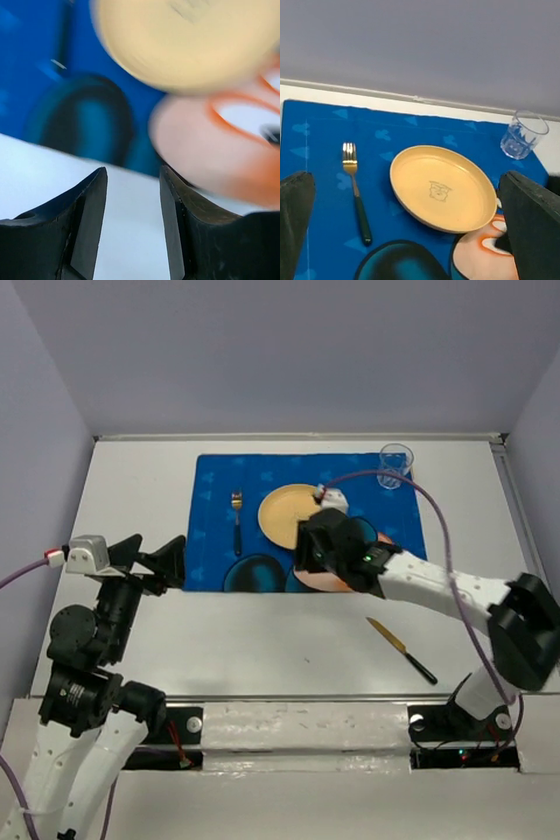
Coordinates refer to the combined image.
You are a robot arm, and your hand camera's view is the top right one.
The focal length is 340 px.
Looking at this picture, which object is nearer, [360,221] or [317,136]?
[360,221]

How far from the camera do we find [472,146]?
29.36 inches

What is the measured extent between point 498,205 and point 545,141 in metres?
0.321

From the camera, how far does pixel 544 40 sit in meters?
0.810

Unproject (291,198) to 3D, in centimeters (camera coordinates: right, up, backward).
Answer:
(-4.8, -2.2, -12.6)

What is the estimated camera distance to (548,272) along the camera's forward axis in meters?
0.097

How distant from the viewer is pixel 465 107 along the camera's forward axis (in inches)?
34.27

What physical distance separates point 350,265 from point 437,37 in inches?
19.76

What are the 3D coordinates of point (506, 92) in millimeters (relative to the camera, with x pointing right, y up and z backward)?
(231, 126, -902)

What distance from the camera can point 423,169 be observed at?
0.630m

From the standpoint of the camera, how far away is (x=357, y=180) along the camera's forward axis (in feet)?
1.845

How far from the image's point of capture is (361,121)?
26.74 inches

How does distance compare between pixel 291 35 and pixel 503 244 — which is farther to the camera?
pixel 291 35

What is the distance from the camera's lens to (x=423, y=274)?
48.0cm

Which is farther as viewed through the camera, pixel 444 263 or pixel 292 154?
pixel 292 154

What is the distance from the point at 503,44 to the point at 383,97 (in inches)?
12.08

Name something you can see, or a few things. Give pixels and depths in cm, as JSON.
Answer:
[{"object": "fork", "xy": [355, 202], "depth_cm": 52.6}]

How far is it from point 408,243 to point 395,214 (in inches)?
2.10
